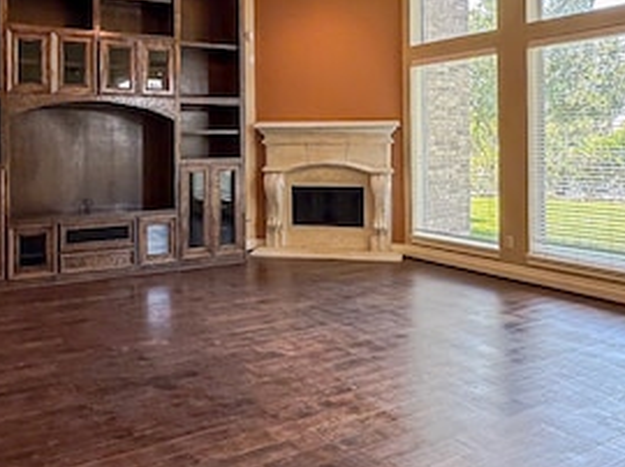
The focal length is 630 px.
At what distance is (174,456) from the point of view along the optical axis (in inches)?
104

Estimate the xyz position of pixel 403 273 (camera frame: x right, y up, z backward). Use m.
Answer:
(0.84, -0.34, -6.29)

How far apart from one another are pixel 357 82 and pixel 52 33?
11.0 ft

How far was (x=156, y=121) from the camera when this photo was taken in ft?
20.8

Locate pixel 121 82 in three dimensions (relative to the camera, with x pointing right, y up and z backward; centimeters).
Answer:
(-185, 147, -570)

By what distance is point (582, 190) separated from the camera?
5585 millimetres

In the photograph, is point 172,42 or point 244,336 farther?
point 172,42

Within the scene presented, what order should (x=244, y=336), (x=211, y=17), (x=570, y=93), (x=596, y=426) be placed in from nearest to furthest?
1. (x=596, y=426)
2. (x=244, y=336)
3. (x=570, y=93)
4. (x=211, y=17)

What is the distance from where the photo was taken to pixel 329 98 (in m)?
7.10

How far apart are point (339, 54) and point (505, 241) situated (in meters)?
2.71

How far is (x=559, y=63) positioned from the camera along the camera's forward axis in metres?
5.62

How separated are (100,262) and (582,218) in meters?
4.28

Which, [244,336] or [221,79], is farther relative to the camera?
[221,79]

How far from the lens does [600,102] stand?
5.34 m

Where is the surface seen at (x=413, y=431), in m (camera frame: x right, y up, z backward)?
(0.42, -0.83, -2.96)

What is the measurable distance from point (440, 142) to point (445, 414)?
4168 mm

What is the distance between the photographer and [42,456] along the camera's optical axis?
2589mm

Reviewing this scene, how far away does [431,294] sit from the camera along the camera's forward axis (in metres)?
5.45

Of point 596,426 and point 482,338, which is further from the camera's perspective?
point 482,338

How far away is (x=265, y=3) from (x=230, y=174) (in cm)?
211

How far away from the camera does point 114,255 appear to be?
19.2 ft

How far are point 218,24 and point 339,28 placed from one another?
1386mm

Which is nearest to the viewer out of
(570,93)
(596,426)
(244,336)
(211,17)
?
(596,426)
